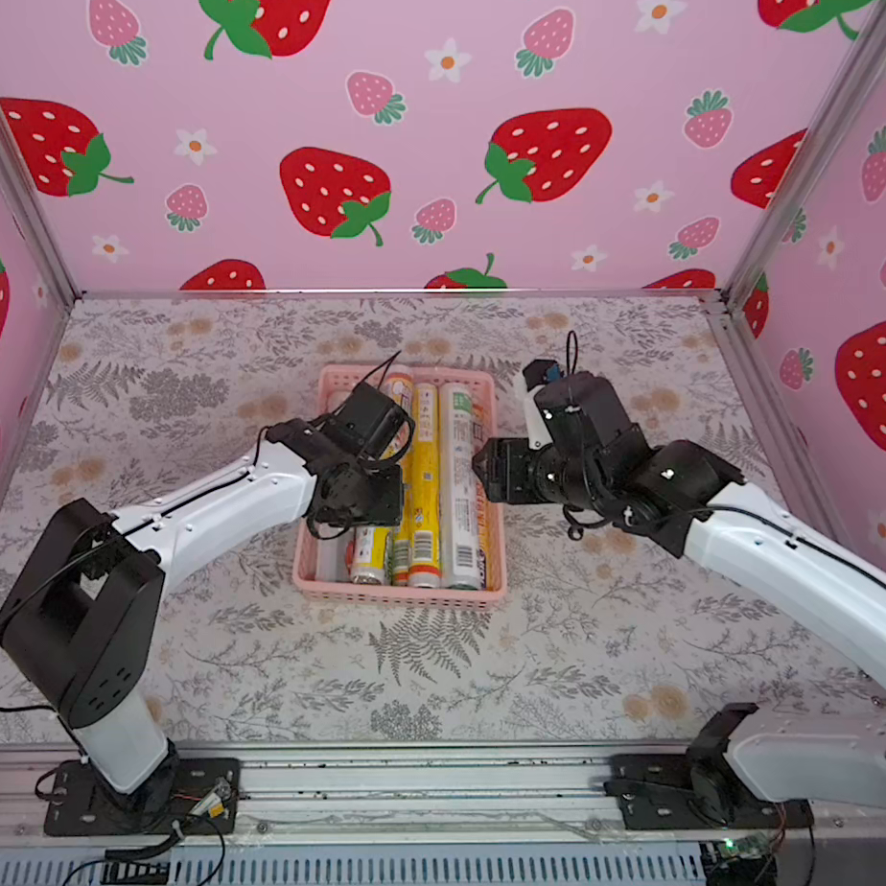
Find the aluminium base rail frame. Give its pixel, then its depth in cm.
(540, 818), 74.2 cm
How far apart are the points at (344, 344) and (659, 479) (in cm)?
68.7
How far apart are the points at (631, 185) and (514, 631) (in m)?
0.705
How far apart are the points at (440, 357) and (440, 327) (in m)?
0.066
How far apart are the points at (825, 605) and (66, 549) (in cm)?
50.9
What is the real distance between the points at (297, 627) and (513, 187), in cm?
72.4
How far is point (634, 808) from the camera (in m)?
0.742
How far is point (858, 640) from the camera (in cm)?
45.7
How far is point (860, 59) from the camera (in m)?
0.925
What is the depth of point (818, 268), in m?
1.040
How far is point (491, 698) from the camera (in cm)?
82.0
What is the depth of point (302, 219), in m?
1.162
